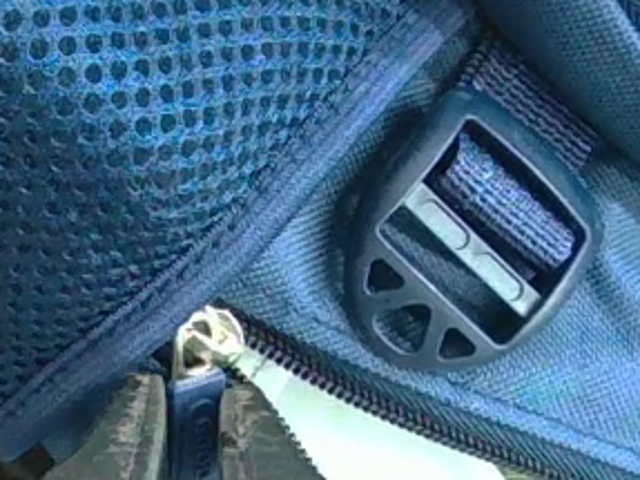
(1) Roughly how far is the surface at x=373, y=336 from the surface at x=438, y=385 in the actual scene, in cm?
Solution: 1.3 centimetres.
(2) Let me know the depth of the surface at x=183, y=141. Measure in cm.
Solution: 12.8 centimetres.
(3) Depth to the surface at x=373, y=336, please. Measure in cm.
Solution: 14.8 centimetres.
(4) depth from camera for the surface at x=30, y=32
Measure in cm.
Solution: 11.7 centimetres.
